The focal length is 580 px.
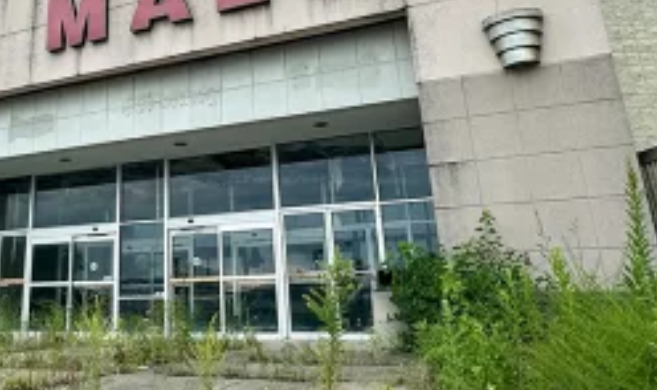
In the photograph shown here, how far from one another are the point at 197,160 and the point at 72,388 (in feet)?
23.0

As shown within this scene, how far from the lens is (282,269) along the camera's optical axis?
9780 millimetres

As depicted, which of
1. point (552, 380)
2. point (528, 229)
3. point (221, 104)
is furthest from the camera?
point (221, 104)

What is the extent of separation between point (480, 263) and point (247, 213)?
4306 millimetres

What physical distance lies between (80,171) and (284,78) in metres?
5.05

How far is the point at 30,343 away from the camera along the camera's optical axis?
611 cm

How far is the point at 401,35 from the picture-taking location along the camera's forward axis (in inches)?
332

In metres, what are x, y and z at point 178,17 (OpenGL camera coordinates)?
(-2.35, 2.75, -8.53)

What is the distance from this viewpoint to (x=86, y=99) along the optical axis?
9280mm

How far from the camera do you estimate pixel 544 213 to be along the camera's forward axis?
7.42 meters

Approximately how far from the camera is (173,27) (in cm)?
865

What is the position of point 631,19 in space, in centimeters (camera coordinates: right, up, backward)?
(423, 264, -982)

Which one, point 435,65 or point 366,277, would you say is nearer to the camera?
point 435,65

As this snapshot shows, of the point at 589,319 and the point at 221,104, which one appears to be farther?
the point at 221,104

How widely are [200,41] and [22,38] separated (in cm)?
356

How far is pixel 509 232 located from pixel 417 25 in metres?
2.82

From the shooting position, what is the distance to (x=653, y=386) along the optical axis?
2.58m

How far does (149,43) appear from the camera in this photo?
343 inches

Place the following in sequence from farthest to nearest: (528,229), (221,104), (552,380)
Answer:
(221,104)
(528,229)
(552,380)

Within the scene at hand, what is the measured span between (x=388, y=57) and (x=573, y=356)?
20.1 feet

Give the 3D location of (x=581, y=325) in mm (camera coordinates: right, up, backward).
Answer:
(1046, -558, -2988)

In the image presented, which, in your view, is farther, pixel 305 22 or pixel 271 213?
pixel 271 213

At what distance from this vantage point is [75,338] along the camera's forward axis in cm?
517
